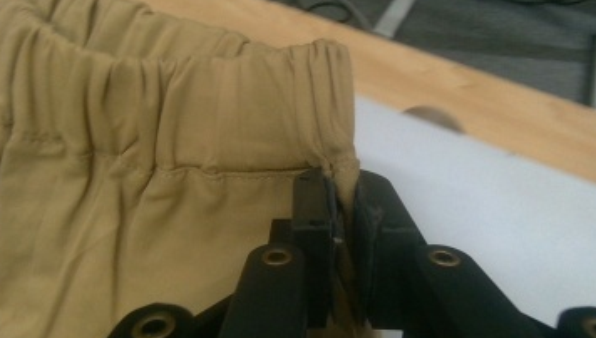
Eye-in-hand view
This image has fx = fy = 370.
Prompt: How much distance separates the camera from the point at column 327, row 112 (centimetres)? Digits only.
Response: 11.8

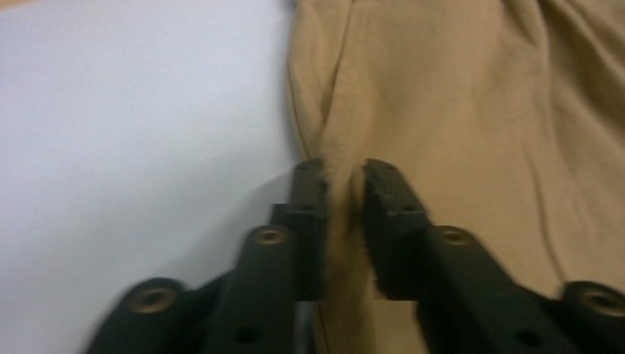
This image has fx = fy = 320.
Prompt: How much distance separates the camera from the point at column 609, row 31 (centimetres)? Digits only.
Response: 13.4

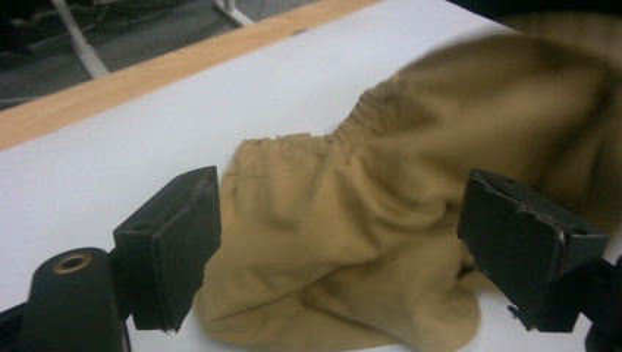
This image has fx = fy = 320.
Prompt: How much distance separates the camera from the point at column 25, row 82 (centimetres)? Digits only.
Response: 135.0

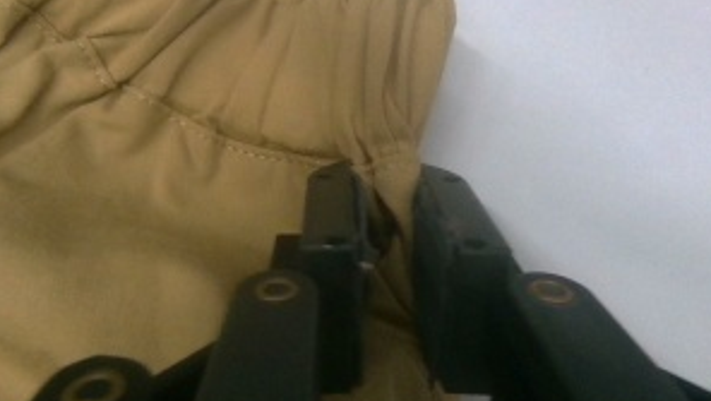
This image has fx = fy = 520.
Prompt: How much distance separates the camera from the point at column 455, row 183 (centimetres)? Digits only.
Response: 9.7

